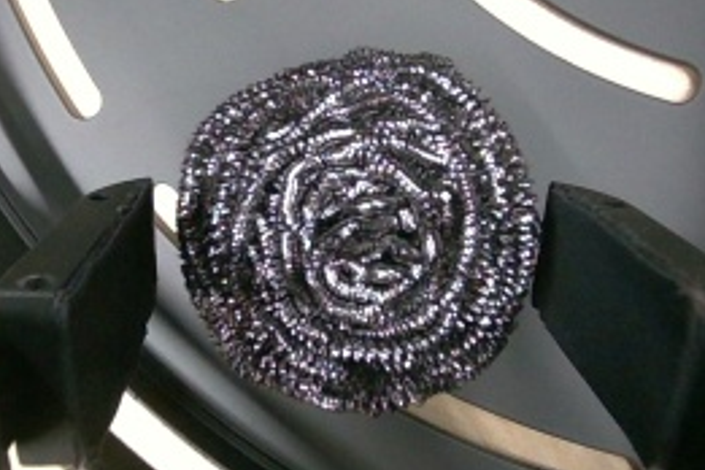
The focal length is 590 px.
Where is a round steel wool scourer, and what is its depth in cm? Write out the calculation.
Position in the image: (357, 220)
Edge pixels: (187, 286), (528, 183)
Size in the image = sqrt((528 - 187)^2 + (286 - 183)^2) = 356 px
Real size ≈ 4.9 cm
Depth = focal length * real size / size in the image = 590 * 4.9 / 356 = 8.1 cm
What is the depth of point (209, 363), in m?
0.131
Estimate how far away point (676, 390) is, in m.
0.066
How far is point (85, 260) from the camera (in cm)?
7.1
